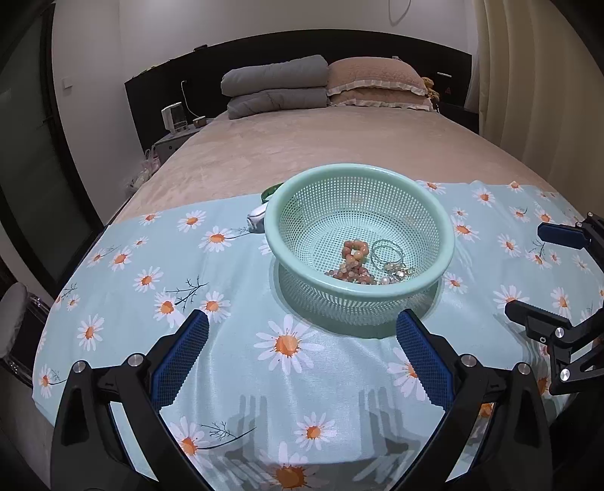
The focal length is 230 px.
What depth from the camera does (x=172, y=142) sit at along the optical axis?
4.346 ft

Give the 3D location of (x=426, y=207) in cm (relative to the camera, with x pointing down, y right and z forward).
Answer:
(-4.8, 15.7, 25.9)

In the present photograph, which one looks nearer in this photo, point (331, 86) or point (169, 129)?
point (331, 86)

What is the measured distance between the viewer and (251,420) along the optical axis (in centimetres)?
16.3

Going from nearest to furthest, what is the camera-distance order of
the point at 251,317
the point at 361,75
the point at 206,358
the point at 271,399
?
the point at 271,399 < the point at 206,358 < the point at 251,317 < the point at 361,75

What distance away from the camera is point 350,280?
25.6 cm

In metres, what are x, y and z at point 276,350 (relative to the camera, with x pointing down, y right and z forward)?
(0.101, -0.024, 0.211)

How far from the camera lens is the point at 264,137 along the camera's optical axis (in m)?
0.757

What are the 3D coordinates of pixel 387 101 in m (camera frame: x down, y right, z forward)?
(-0.904, 0.536, 1.177)

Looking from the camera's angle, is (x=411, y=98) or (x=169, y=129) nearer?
(x=411, y=98)

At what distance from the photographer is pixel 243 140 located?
76.7 centimetres

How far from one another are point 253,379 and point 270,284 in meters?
0.117

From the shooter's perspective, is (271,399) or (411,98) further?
(411,98)

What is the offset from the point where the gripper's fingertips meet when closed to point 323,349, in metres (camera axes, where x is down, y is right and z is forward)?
(0.064, 0.022, 0.077)

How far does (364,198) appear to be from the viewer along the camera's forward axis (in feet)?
1.082

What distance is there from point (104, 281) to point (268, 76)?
4.216ft

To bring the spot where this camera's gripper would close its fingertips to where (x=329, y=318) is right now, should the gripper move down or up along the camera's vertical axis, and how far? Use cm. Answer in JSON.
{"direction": "down", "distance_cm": 3.9}

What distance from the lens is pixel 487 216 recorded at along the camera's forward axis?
0.341 m

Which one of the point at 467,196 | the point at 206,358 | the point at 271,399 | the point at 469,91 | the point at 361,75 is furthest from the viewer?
the point at 469,91

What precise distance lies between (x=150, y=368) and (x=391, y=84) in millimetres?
1566

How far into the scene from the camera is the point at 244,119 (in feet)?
3.618

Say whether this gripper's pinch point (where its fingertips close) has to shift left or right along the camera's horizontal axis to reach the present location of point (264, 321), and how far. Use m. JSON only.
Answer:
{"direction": "left", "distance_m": 0.039}

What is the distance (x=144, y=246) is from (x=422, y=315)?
0.444 meters

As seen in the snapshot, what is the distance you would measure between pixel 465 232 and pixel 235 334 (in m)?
0.370

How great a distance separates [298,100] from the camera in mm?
1155

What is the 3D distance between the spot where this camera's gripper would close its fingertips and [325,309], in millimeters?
115

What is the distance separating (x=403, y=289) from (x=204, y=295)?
22.4 cm
